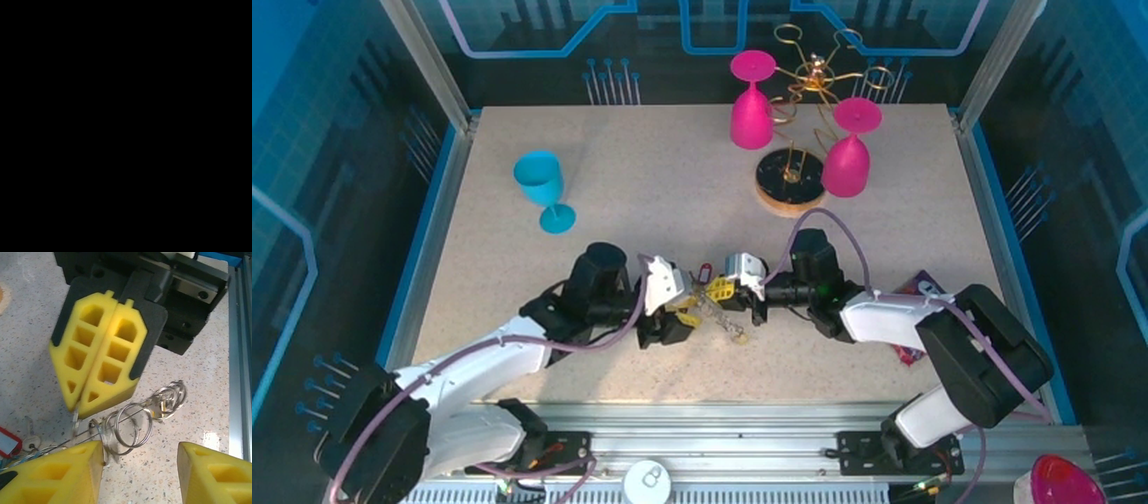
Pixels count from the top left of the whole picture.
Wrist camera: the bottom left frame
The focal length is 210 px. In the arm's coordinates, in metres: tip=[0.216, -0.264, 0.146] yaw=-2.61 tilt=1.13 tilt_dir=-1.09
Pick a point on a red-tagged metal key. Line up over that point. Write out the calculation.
Red-tagged metal key: pixel (1, 440)
Where the gripper would land: (126, 496)
Gap right in the picture ≈ -0.137 m
Gap up in the picture ≈ 0.047 m
Picture right, in the arm's axes = (cos(yaw), sin(yaw)) = (cos(-2.61), sin(-2.61)) = (-0.862, -0.507)
Picture up, in the arm's axes = (-sin(yaw), cos(yaw)) = (0.507, -0.862)
Move = gap right × picture right + gap up × picture up = -0.137 × (-0.862, -0.507) + 0.047 × (0.507, -0.862) = (0.142, 0.029) m
New position = tip + move = (0.216, -0.264) + (0.142, 0.029) = (0.358, -0.235) m
Length of the move = √(0.142² + 0.029²) = 0.145 m
Lined up before moving (within 0.02 m)? 0.145 ≥ 0.02, so no
